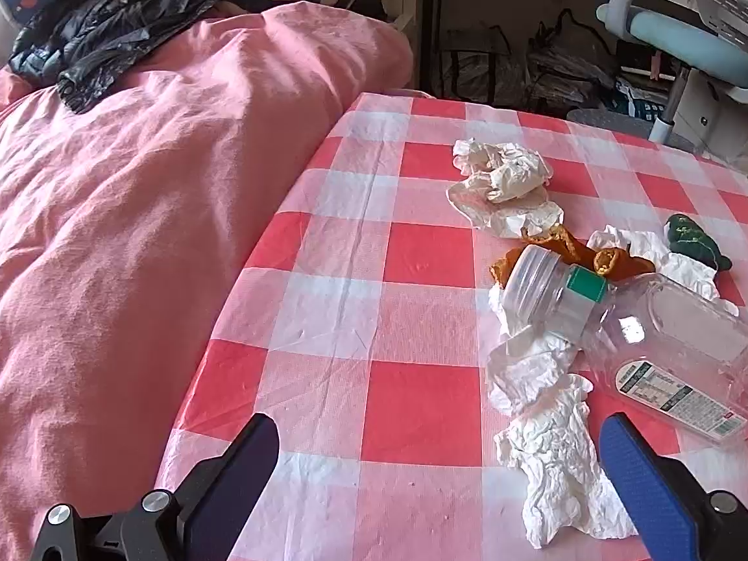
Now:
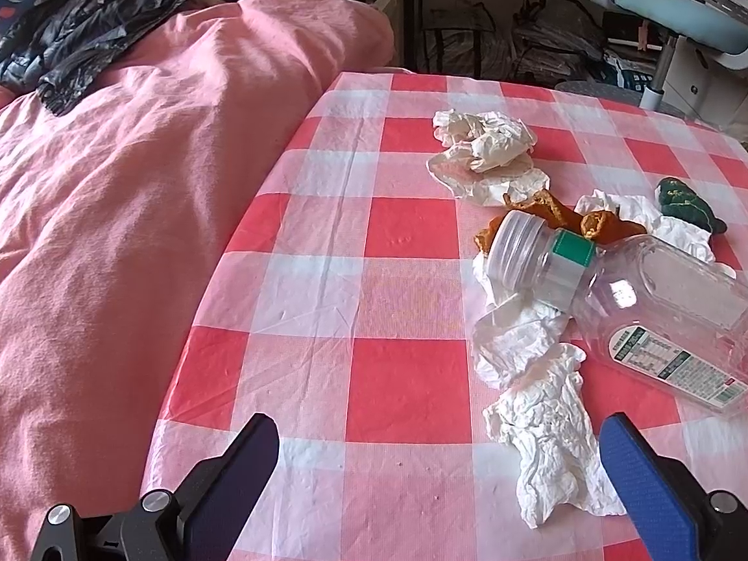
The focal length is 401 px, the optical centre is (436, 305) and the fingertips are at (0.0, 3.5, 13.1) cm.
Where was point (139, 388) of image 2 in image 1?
[154, 397]
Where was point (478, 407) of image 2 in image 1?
[489, 432]
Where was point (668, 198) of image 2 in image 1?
[677, 234]
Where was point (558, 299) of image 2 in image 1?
[569, 331]
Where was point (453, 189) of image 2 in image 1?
[471, 218]
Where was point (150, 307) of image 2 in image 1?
[168, 317]
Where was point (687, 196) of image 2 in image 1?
[695, 233]
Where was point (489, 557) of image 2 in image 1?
out of view
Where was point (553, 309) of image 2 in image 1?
[563, 340]
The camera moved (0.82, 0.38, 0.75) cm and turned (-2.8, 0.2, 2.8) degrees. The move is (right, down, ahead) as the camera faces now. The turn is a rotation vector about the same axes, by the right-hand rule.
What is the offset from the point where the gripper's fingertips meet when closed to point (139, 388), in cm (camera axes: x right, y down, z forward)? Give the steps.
In image 1: (154, 397)
Lens distortion: too large to triangulate
Estimated depth ≈ 16.1 cm
Right of the camera ≈ -15.3 cm
Down from the camera ≈ 4.3 cm
From the fingertips = (right, down, depth) - fingertips = (-15.3, 4.3, 16.1) - (0.0, 3.5, 13.1) = (-15.3, 0.8, 3.0) cm
Between the fingers? no
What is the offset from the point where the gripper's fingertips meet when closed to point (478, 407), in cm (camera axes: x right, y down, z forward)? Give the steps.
In image 1: (489, 432)
Lens distortion: too large to triangulate
Estimated depth ≈ 17.8 cm
Right of the camera = (x - centre x) · depth / focal length = (478 - 436) · 17.8 / 401 = 1.9 cm
Down from the camera = (y - centre y) · depth / focal length = (407 - 305) · 17.8 / 401 = 4.5 cm
From the fingertips = (right, down, depth) - fingertips = (1.9, 4.5, 17.8) - (0.0, 3.5, 13.1) = (1.9, 1.0, 4.7) cm
Between the fingers? no
